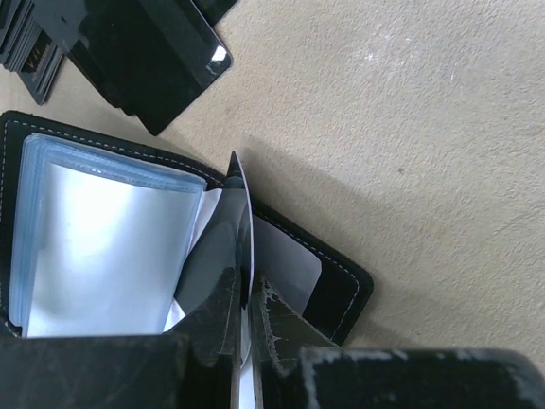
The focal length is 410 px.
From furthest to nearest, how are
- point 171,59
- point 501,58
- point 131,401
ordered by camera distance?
point 171,59 > point 501,58 > point 131,401

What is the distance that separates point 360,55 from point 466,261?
0.070 meters

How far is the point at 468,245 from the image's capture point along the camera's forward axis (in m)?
0.122

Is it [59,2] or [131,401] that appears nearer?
[131,401]

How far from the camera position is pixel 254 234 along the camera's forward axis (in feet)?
0.511

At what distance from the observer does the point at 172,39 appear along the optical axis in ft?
0.513

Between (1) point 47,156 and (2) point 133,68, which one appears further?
(2) point 133,68

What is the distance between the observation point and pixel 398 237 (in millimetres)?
132

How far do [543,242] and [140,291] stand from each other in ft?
0.484

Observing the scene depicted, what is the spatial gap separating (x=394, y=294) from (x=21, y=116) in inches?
5.75

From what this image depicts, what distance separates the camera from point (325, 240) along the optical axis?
0.146m

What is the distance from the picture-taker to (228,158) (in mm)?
161

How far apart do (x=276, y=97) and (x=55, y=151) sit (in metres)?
0.084

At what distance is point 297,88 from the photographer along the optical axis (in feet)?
0.460

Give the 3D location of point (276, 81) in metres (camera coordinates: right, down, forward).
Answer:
(0.001, -0.043, 0.144)

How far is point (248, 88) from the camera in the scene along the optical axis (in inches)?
5.92

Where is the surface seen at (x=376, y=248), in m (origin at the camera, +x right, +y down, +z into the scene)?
(0.034, 0.015, 0.137)

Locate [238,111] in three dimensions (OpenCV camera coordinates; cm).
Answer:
(-1.3, -3.5, 15.5)

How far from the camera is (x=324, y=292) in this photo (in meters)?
0.144

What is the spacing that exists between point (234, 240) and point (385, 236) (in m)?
0.055

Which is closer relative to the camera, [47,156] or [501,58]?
[501,58]

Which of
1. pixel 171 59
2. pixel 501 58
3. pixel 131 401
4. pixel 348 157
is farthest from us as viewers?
pixel 171 59

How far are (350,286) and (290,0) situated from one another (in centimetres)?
9.6
